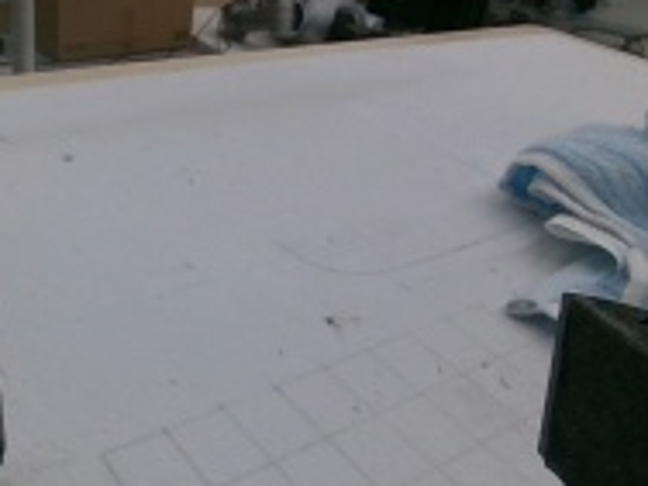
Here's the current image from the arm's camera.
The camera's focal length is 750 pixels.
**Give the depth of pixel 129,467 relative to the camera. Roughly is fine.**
187 mm

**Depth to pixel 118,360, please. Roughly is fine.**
223 mm

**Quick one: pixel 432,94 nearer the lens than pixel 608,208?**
no

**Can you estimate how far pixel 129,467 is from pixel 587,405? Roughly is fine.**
128 mm

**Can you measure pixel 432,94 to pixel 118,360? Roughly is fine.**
341 mm

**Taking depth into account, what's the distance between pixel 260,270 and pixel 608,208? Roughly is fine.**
158 mm

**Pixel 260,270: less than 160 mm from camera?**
no

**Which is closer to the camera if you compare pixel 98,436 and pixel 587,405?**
pixel 587,405

